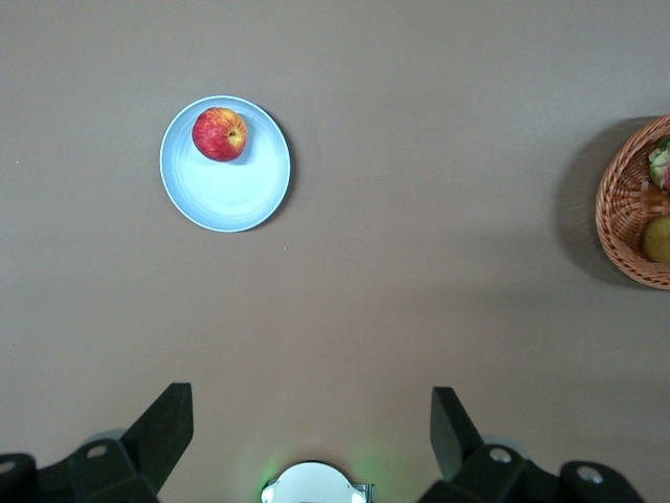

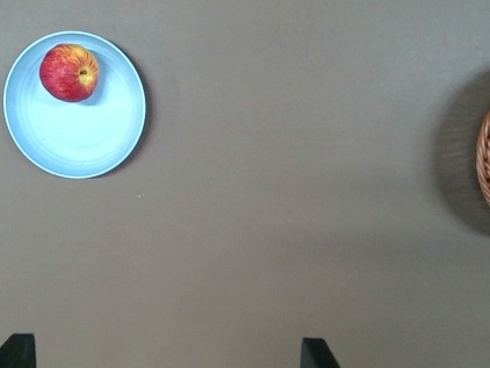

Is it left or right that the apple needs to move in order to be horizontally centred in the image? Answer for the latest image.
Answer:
right
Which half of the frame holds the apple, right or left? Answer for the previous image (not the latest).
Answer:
left
